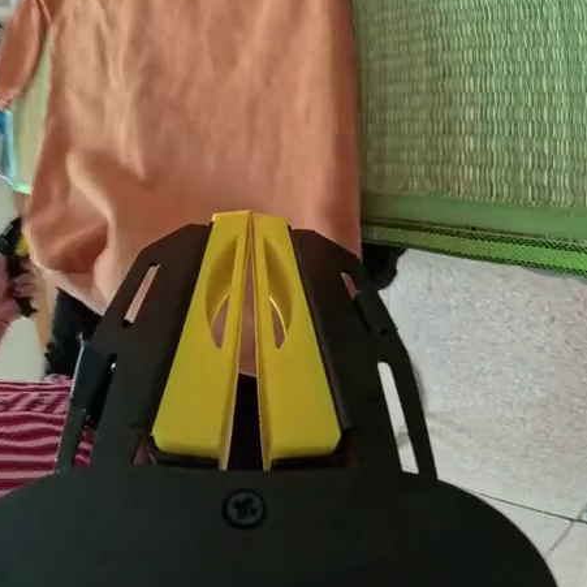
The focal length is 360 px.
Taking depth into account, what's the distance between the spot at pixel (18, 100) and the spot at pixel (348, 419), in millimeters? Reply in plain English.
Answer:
A string stretched from the spot at pixel (18, 100) to the spot at pixel (348, 419) would measure 792 millimetres.
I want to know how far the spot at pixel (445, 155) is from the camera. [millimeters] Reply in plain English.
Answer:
From the viewpoint of this photo, the spot at pixel (445, 155) is 146 millimetres away.
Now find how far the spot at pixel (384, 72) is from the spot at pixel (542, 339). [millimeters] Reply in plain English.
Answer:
The distance separating the spot at pixel (542, 339) and the spot at pixel (384, 72) is roughly 565 millimetres.
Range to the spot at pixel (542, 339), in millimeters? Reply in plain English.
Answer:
The camera depth at the spot at pixel (542, 339) is 536 millimetres.
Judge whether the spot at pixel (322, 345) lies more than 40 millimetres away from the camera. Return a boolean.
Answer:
True
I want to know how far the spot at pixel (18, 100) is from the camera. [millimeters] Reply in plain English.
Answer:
From the lens, the spot at pixel (18, 100) is about 500 millimetres away.
